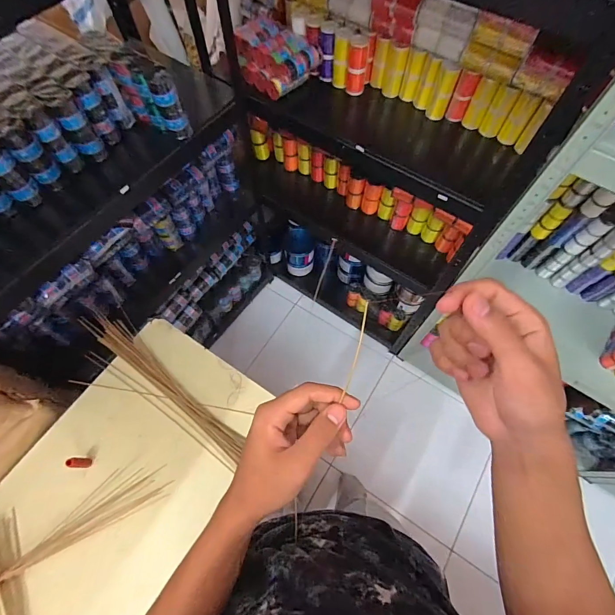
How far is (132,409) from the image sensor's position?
2.278 ft

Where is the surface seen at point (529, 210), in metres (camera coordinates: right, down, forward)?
(0.403, -0.176, 0.630)

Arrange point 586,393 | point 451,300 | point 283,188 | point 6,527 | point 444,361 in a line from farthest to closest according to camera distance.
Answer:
point 283,188, point 586,393, point 6,527, point 444,361, point 451,300

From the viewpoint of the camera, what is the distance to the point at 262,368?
1.538 m

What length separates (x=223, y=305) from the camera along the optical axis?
1468 millimetres

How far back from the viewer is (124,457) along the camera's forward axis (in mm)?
654

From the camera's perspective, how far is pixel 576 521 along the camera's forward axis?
0.267 meters

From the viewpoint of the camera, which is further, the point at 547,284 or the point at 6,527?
the point at 547,284

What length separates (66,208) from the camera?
2.480 ft

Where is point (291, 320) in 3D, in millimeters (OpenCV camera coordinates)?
(-77, 60, 1587)

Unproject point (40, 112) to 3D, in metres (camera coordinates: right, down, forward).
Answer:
(-0.492, -0.357, 0.632)

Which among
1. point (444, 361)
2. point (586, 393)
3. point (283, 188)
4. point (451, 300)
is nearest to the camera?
point (451, 300)

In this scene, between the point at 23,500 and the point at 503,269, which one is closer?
the point at 23,500

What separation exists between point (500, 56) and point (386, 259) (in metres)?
0.653

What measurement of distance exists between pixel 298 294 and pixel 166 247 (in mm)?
701

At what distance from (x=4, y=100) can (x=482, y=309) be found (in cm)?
88.7

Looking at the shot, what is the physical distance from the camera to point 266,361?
1.547 m

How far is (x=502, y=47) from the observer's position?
652 millimetres

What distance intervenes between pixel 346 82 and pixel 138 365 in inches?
32.00

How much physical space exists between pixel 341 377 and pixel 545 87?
3.974 feet

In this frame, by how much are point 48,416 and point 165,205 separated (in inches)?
22.78

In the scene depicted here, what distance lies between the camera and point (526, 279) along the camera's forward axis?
1.042m

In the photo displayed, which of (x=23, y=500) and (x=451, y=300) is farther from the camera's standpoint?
(x=23, y=500)
